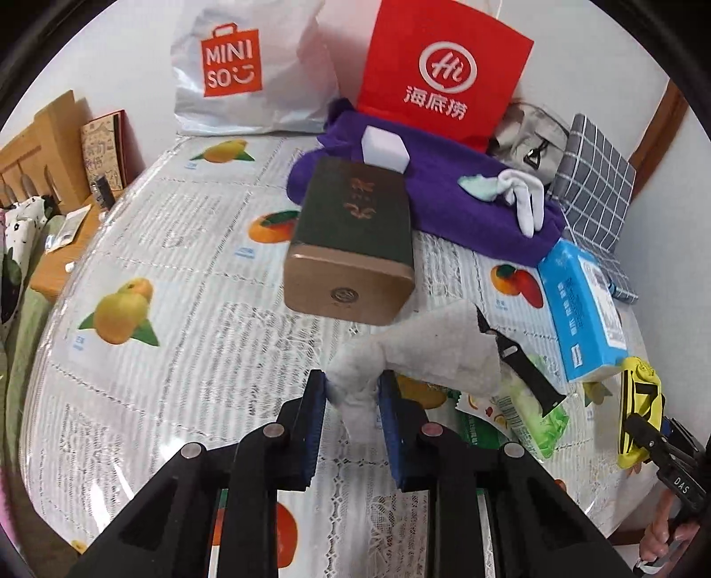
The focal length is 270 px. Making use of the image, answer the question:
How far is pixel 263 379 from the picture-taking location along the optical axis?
6.60 inches

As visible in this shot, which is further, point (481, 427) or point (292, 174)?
point (292, 174)

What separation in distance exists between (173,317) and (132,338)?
0.130 ft

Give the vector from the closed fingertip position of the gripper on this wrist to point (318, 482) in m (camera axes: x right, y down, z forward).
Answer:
(-0.019, 0.070, 0.011)

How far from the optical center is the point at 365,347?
0.383ft

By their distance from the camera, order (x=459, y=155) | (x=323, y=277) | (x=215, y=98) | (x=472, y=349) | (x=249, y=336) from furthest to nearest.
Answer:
(x=459, y=155)
(x=215, y=98)
(x=249, y=336)
(x=323, y=277)
(x=472, y=349)

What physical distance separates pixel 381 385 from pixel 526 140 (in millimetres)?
490

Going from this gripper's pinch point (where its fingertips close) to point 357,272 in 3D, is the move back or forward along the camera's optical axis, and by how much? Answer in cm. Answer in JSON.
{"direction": "forward", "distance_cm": 2.5}

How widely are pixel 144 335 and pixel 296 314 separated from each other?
4.78 inches

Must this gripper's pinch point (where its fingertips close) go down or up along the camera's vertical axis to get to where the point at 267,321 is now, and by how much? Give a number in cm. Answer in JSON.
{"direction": "up", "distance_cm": 2.6}

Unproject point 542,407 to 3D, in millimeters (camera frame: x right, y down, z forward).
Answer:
(134, 68, 148)

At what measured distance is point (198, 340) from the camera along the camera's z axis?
0.171 m

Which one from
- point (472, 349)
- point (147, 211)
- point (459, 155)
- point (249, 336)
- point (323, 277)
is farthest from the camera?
point (459, 155)

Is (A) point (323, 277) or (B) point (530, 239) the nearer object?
(A) point (323, 277)

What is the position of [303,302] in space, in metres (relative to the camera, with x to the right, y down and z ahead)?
(-0.032, -0.005, 0.184)

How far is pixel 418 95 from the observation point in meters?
0.298

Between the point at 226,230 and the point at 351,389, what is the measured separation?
7.44 inches

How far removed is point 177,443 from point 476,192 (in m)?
0.417

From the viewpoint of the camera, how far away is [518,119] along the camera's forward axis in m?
0.314

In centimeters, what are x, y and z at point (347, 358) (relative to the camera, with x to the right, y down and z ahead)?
(-0.2, 2.1, 11.6)

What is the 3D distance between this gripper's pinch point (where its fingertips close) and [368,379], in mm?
18

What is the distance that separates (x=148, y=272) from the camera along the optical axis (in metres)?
0.187

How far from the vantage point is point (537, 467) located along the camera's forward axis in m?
0.051

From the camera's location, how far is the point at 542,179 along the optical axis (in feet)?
1.178

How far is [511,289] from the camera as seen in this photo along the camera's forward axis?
258mm

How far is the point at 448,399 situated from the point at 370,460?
0.073m

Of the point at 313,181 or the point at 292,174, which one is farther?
the point at 292,174
